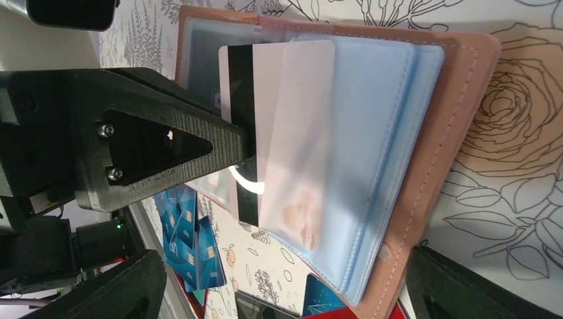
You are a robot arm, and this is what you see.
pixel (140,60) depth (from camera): 32 cm
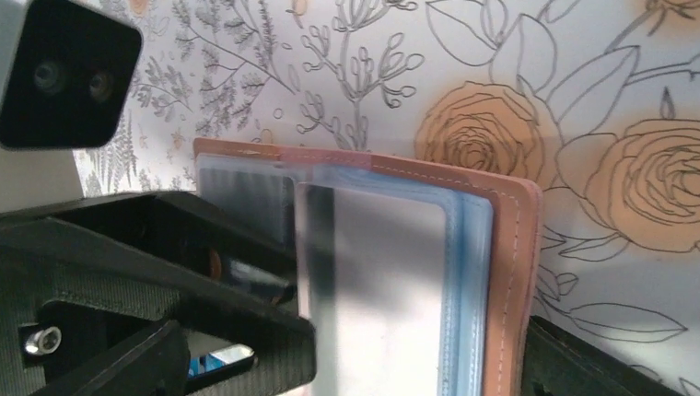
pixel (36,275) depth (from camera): 9 cm
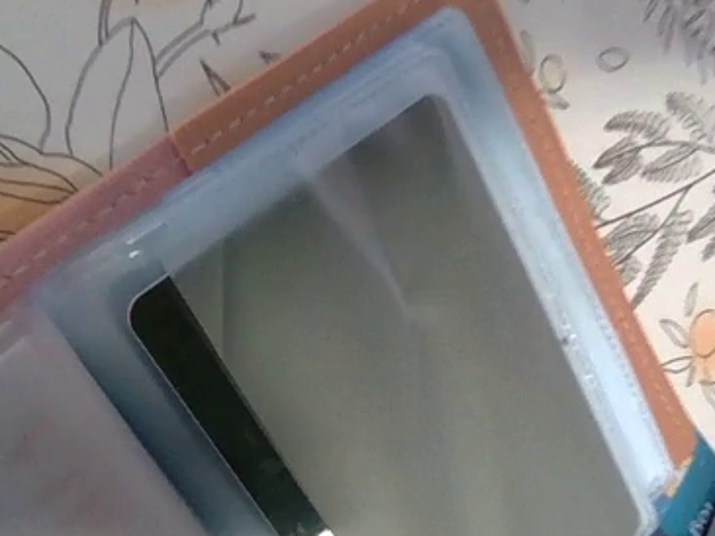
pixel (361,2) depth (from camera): 13 cm
